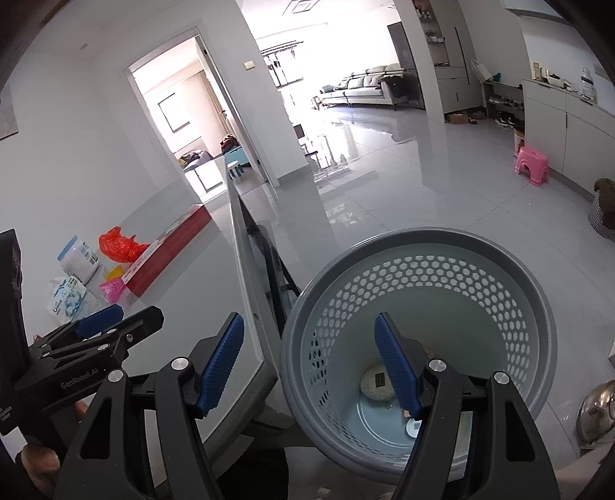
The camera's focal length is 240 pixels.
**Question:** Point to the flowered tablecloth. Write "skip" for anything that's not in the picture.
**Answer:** skip

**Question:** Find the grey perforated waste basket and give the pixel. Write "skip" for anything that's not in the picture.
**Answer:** (499, 277)

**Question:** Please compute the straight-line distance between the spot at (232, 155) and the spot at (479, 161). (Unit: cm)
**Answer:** About 330.6 cm

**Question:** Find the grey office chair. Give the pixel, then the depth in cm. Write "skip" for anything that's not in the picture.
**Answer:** skip

